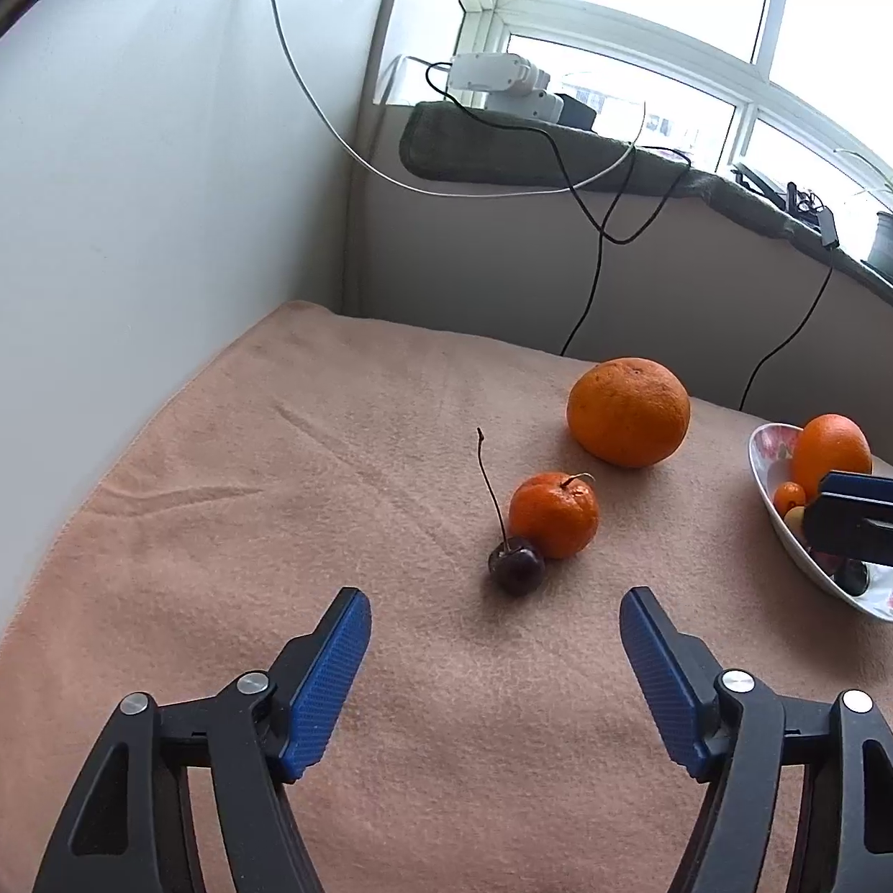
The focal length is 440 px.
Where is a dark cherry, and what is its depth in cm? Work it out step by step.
Position in the image: (514, 563)
Endpoints: (496, 546), (537, 587)
Apparent size = √((537 − 496)² + (587 − 546)²) = 58 px
Actual size ≈ 2.3 cm
Depth = focal length × actual size / apparent size = 440 × 2.3 / 58 = 17.4 cm
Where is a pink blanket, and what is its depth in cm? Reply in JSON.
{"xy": [494, 784], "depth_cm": 12.2}
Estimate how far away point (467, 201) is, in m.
0.382
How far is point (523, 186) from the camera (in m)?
0.365
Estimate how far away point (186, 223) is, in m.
0.171
